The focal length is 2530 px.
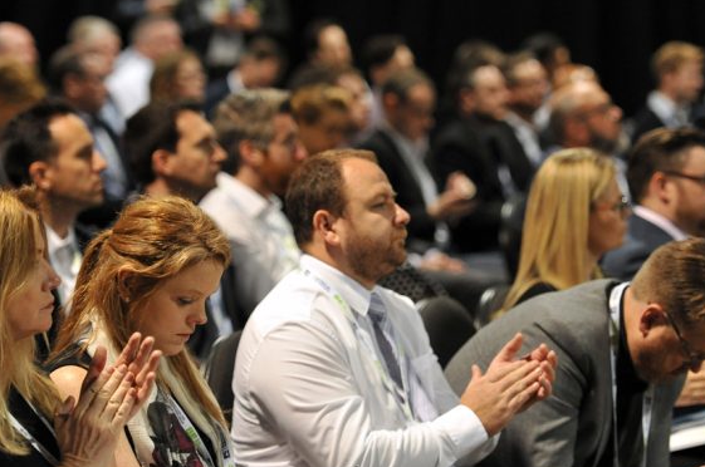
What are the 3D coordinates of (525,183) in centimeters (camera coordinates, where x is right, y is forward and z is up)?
(93, 1352, 27)

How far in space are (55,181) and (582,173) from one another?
1.52 meters

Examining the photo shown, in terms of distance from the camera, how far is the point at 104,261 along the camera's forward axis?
14.7 feet

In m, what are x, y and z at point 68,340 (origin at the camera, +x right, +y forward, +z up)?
(-0.51, 4.51, -0.19)

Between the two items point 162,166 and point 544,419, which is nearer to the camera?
point 544,419

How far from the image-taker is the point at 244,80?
15.2 metres

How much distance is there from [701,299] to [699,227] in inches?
108

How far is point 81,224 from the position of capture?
8.23 m

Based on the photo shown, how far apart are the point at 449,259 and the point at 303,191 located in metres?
5.25

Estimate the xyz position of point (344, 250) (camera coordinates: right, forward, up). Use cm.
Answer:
(-2, 541, -4)

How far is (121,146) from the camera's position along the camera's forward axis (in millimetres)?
11773

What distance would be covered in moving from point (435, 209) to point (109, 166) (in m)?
1.50

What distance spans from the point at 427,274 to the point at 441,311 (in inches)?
91.8

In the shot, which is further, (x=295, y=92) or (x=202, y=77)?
(x=202, y=77)

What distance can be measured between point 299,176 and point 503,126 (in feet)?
28.3

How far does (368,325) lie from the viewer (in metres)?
5.39

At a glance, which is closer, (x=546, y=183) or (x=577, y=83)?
(x=546, y=183)

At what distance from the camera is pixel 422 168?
12923mm

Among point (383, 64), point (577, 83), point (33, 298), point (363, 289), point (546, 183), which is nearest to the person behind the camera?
point (33, 298)

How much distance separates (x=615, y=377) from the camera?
587cm

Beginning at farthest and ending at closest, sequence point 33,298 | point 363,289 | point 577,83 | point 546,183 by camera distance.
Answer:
point 577,83
point 546,183
point 363,289
point 33,298

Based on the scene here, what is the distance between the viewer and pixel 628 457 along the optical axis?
19.8 ft

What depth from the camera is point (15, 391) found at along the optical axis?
13.4 feet
